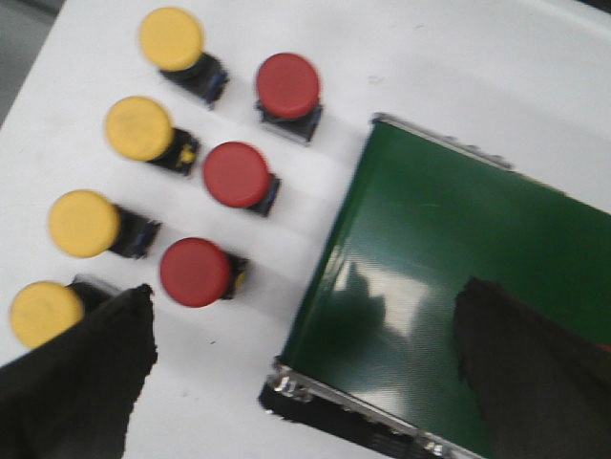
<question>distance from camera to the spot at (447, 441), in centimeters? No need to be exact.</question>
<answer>24 cm</answer>
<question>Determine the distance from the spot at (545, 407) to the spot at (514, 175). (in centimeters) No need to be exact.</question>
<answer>20 cm</answer>
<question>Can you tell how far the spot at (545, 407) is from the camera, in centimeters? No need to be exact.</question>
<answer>8 cm</answer>
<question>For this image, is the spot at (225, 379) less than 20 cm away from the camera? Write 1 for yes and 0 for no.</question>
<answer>0</answer>
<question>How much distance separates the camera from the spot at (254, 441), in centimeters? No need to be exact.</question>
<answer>31 cm</answer>
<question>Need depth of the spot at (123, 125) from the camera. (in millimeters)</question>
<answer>262 mm</answer>
